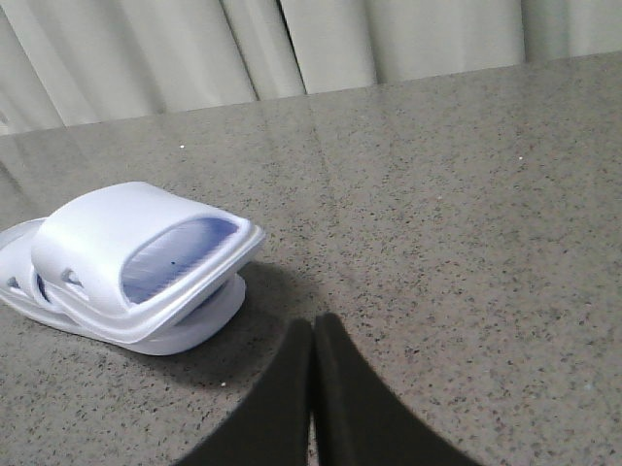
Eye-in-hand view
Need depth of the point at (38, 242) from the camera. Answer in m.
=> 0.277 metres
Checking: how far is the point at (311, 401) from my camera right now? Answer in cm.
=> 8.6 centimetres
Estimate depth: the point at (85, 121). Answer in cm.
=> 78.1 centimetres
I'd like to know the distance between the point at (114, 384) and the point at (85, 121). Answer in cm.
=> 61.0 centimetres
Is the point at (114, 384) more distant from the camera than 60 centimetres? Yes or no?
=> no
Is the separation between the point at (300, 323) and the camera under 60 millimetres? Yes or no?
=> no
